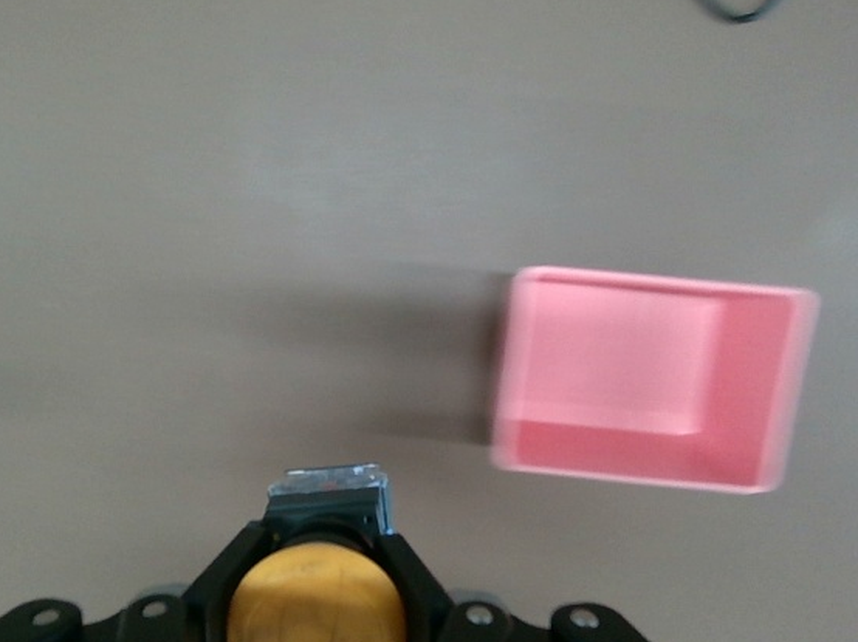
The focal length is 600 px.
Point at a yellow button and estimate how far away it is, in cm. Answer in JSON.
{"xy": [316, 613], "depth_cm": 11.9}
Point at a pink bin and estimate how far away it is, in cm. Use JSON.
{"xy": [643, 379], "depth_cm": 37.4}
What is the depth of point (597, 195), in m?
0.357
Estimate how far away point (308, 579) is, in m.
0.121
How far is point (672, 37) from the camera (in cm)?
33.9
